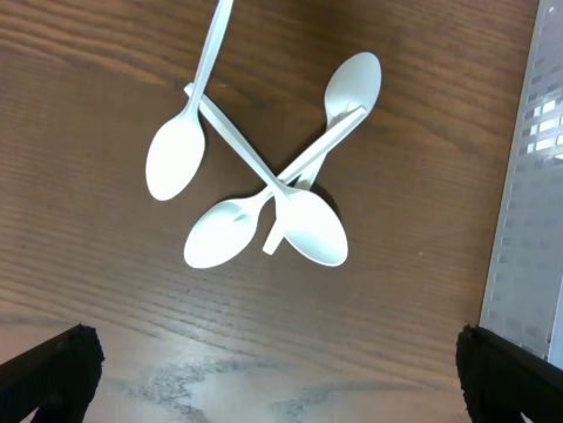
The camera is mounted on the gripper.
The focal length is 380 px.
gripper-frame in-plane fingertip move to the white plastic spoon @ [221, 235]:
Left by 3.7cm; down by 6.3cm
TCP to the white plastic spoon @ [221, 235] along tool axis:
16.6cm
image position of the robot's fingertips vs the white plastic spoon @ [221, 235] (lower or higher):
Lower
